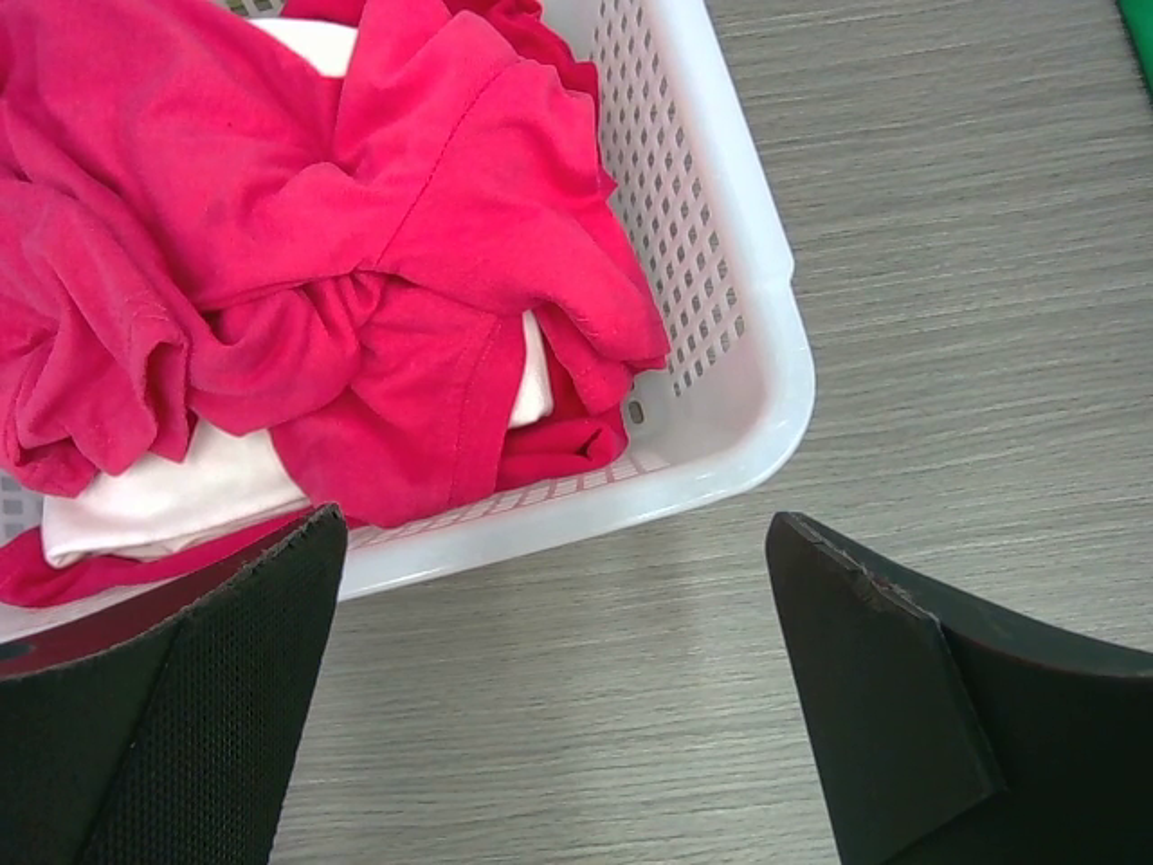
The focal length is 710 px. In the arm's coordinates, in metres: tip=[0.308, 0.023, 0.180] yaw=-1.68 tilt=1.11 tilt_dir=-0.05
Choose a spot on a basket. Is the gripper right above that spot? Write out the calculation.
Basket: at (717, 422)
Going straight down, the gripper lands at: (584, 544)
Offset right in the image ≈ 0.044 m
Offset up in the image ≈ 0.044 m
Image right, in the arm's axes = (cos(yaw), sin(yaw)) = (cos(-1.68), sin(-1.68)) = (-0.109, -0.994)
Image up, in the arm's axes = (-sin(yaw), cos(yaw)) = (0.994, -0.109)
Move = offset right × image right + offset up × image up = 0.044 × (-0.109, -0.994) + 0.044 × (0.994, -0.109) = (0.039, -0.049) m
New position = tip + move = (0.308, 0.023) + (0.039, -0.049) = (0.347, -0.026) m
Distance to move = √(0.039² + (-0.049)²) = 0.063 m
Lined up (within 0.02 m)? 0.063 ≥ 0.02, so no
